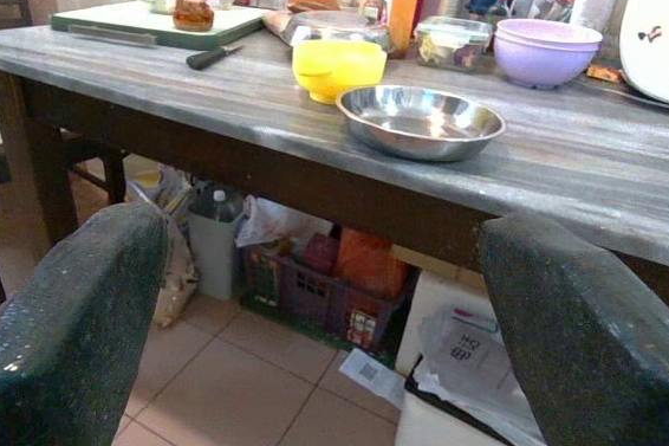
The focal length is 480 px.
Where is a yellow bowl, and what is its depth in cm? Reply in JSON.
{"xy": [329, 65], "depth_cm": 50.0}
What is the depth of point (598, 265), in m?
0.071
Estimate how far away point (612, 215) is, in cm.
37.1
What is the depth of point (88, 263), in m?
0.070
